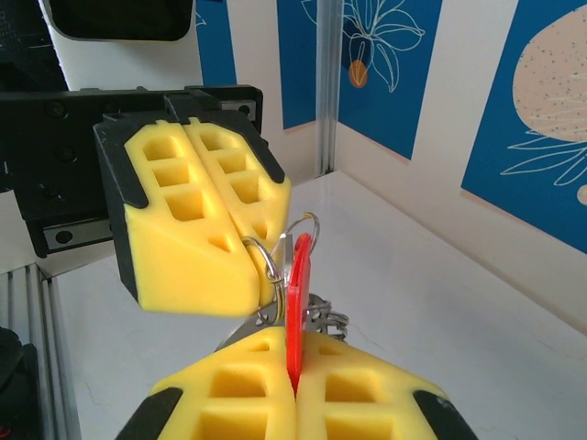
How far is the point at (397,107) located from the point at (88,232) in cm?
Answer: About 70.6 cm.
How far is the point at (148,138) located from the point at (298,51) in cm?
Answer: About 78.2 cm.
How far is the point at (258,166) located from the point at (477,329) in cm?
Answer: About 59.1 cm.
What's farther from the viewpoint: the point at (258,166) or the point at (397,107)?
Answer: the point at (397,107)
Distance from camera: which is greater, the point at (88,232) or the point at (298,51)?
Answer: The point at (298,51) lies farther out.
What depth would a depth sensor at the camera report for the point at (148,138) in cm?
Answer: Close to 10.9 cm.
From this vantage point, how far off is the point at (193,216) in cm?
Answer: Its depth is about 10.4 cm.
Depth estimate for the point at (477,329), please. I need it in cm.
Answer: Estimated at 57.9 cm.
